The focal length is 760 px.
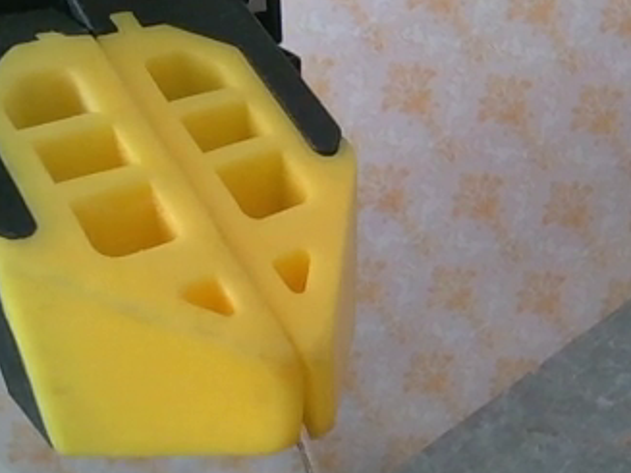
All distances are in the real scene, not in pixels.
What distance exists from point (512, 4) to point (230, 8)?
0.637 metres

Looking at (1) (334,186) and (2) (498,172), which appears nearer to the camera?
(1) (334,186)

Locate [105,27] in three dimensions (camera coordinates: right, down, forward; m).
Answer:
(-0.032, -0.031, 0.118)

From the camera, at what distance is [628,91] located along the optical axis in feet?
2.396

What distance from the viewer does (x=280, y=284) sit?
92 millimetres

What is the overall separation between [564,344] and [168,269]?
2.454 ft

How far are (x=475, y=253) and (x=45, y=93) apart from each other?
0.671 meters

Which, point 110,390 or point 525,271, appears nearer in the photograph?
point 110,390

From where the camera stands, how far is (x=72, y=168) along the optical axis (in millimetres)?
101

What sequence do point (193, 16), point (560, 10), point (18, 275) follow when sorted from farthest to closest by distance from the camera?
1. point (560, 10)
2. point (193, 16)
3. point (18, 275)

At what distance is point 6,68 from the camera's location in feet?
0.353

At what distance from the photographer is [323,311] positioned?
0.090 metres

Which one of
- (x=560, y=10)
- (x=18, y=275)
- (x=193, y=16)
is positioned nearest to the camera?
(x=18, y=275)

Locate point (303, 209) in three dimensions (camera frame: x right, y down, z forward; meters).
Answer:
(-0.001, -0.003, 0.101)

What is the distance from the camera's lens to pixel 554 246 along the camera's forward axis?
0.753m

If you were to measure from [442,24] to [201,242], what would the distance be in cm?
65.7

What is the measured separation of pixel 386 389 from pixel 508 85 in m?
0.324

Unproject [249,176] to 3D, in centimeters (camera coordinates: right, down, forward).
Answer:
(-0.9, -0.8, 10.5)

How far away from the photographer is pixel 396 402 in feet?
2.529

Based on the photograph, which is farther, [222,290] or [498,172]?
[498,172]

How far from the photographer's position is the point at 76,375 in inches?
3.61

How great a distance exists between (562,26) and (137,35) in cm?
67.2

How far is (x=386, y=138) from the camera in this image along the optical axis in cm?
72.1
